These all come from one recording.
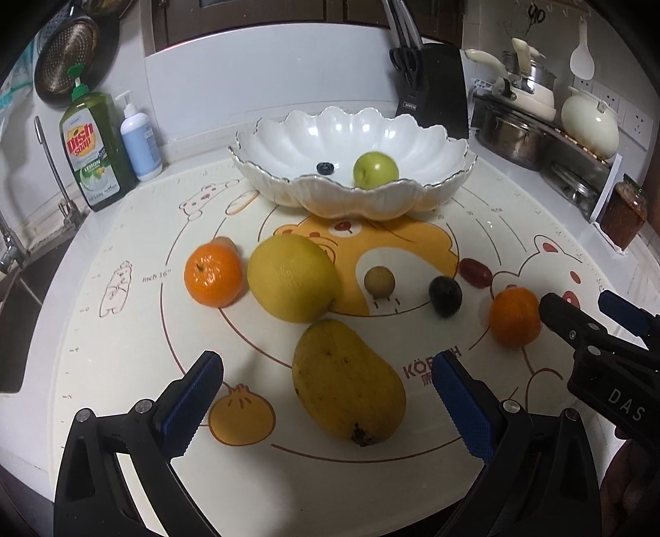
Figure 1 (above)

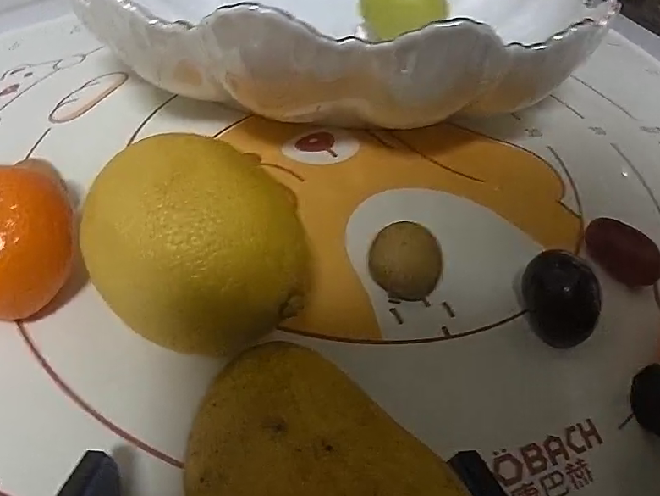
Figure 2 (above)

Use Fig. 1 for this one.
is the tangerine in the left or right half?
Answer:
right
